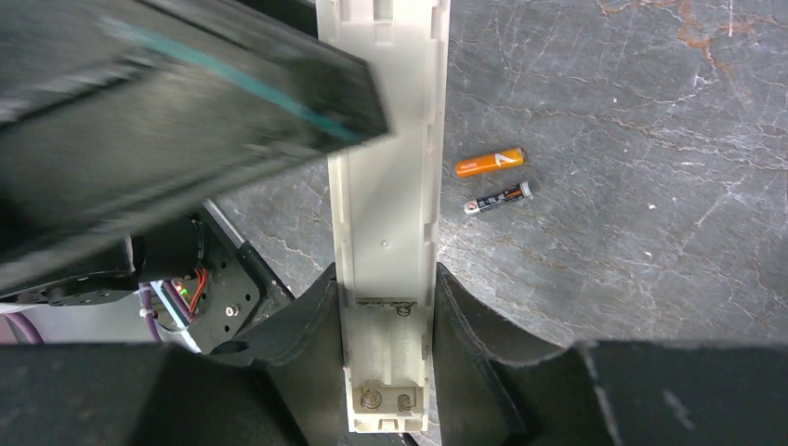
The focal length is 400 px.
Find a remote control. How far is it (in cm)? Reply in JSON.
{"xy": [386, 186], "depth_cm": 10.2}
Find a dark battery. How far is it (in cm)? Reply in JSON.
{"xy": [498, 198], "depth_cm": 24.9}
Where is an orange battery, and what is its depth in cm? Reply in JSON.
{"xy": [490, 163], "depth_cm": 25.1}
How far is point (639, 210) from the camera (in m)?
0.222
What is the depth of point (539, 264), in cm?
24.7
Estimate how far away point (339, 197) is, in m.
0.104
